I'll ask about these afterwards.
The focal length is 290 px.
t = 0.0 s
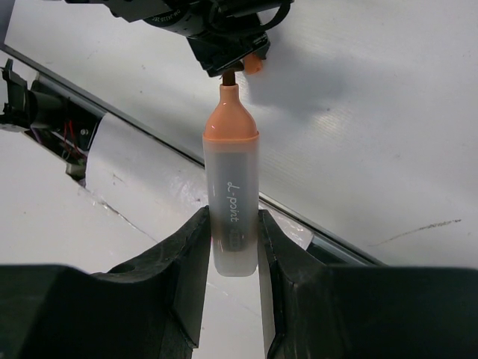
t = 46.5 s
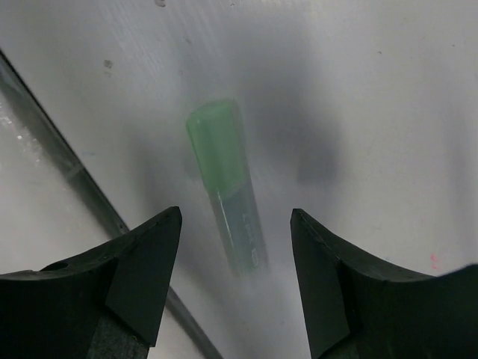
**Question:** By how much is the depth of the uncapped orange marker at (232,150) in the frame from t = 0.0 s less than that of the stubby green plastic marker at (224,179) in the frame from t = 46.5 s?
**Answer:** 1.8 inches.

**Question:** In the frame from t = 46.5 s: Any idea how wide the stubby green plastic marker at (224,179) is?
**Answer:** 1.0 inches.

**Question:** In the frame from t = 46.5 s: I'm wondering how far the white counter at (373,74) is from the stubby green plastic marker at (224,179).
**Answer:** 3.6 inches.

